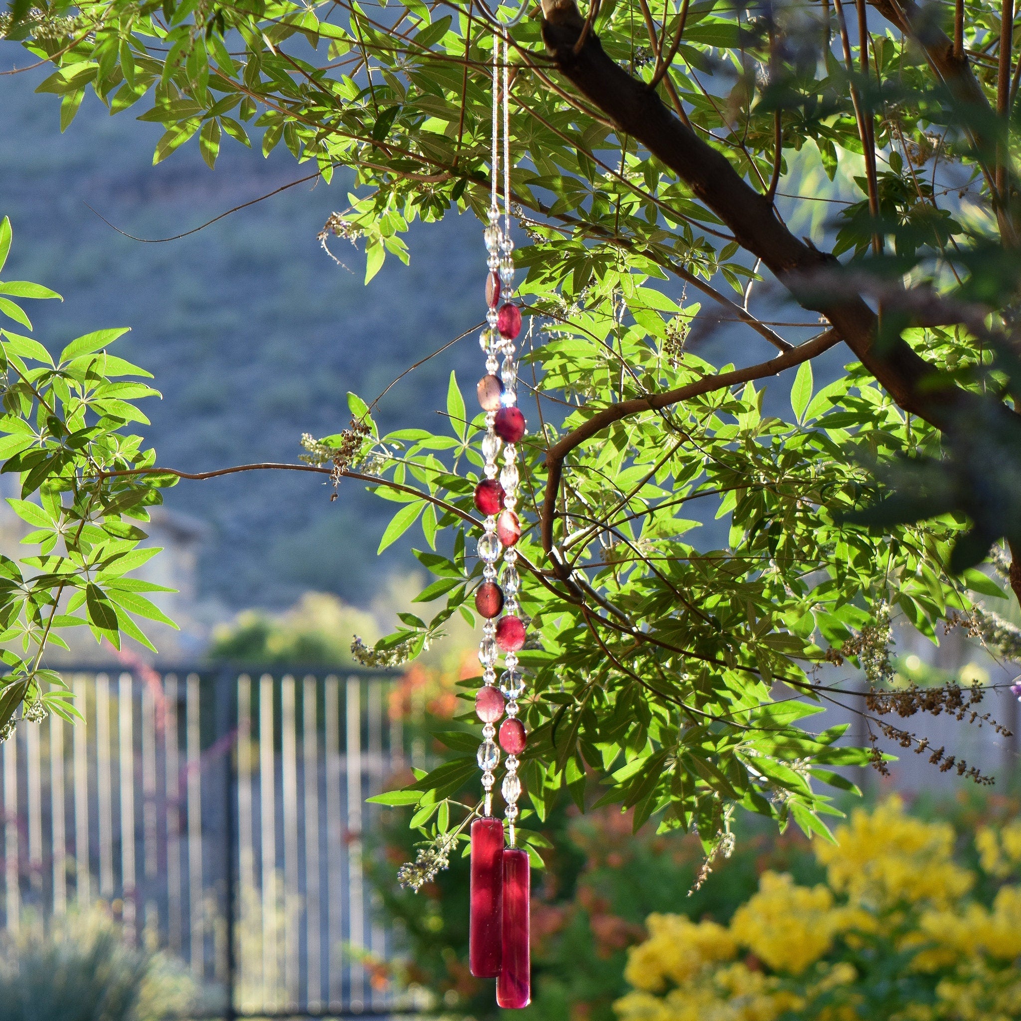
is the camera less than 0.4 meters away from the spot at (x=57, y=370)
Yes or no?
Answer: no
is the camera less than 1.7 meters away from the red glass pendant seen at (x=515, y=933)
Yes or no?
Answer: yes
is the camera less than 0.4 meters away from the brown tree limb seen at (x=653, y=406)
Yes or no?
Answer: no
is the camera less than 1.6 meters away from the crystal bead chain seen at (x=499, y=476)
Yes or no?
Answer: yes
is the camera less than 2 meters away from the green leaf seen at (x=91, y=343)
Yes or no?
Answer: yes
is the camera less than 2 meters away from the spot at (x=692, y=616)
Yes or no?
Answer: yes
